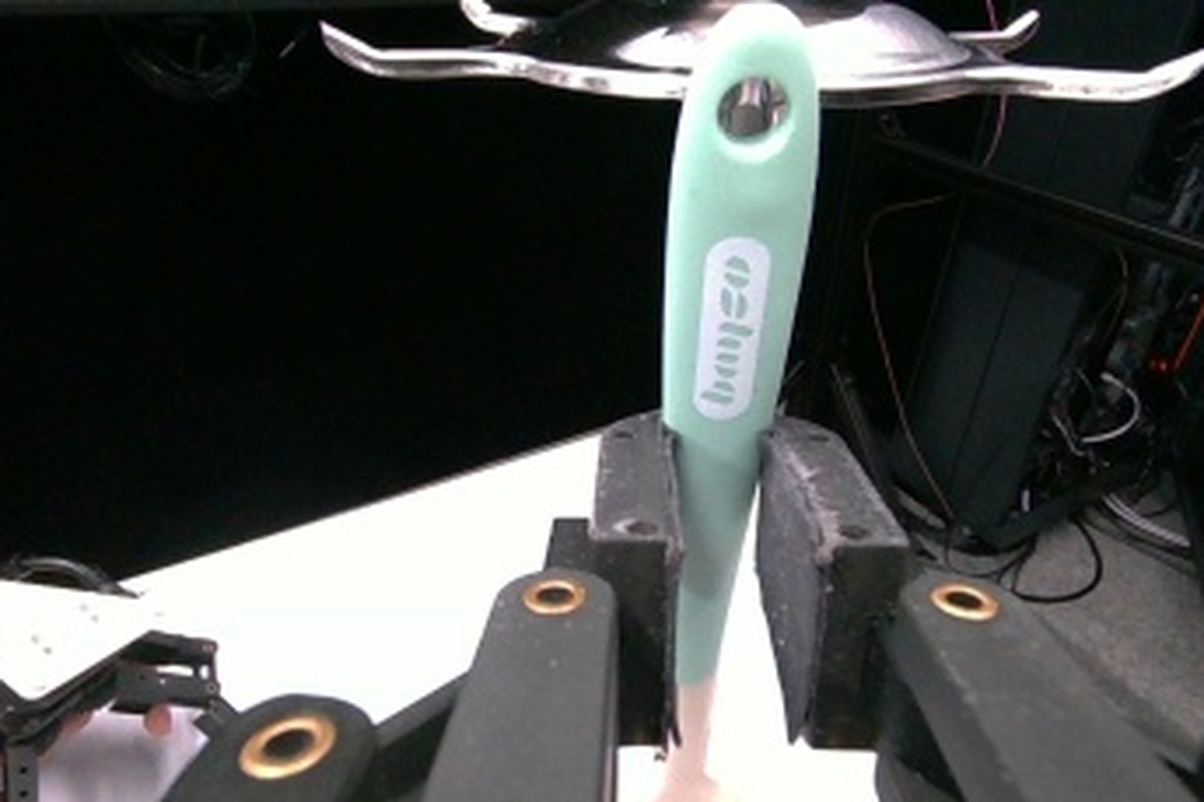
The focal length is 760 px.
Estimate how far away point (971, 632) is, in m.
0.065
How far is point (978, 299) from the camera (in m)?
1.368
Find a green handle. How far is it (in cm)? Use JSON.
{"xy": [740, 176], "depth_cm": 8.1}
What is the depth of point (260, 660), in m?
0.494
